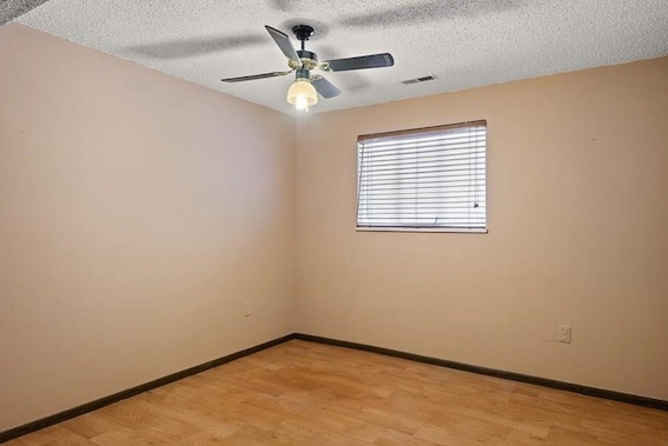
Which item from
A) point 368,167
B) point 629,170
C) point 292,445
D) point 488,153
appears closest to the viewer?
point 292,445

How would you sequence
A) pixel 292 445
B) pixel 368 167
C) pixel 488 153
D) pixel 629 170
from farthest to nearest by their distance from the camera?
pixel 368 167, pixel 488 153, pixel 629 170, pixel 292 445

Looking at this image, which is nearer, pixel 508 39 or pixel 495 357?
pixel 508 39

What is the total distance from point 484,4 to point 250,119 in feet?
8.12

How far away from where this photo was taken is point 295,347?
4.37 metres

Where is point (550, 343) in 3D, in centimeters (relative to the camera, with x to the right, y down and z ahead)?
(166, 92, 330)

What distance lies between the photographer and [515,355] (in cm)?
344

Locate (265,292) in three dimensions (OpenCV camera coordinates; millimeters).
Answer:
(-683, 695, 4331)

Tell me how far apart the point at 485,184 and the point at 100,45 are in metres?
3.04

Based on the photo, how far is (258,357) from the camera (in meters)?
4.06

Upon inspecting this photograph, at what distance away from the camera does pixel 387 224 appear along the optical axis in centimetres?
415

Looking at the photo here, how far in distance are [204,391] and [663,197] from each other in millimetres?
3516

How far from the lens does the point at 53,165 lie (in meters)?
2.71

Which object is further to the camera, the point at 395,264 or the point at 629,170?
the point at 395,264

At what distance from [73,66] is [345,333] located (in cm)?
321

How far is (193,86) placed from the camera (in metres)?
3.59

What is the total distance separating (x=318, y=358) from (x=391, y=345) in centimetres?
70

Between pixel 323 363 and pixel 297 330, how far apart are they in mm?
885

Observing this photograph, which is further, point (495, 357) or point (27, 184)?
point (495, 357)

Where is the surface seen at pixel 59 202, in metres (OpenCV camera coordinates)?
(-1.73, -0.13, 2.74)

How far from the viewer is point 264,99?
13.3ft

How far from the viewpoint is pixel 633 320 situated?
2997 millimetres

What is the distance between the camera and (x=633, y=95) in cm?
300
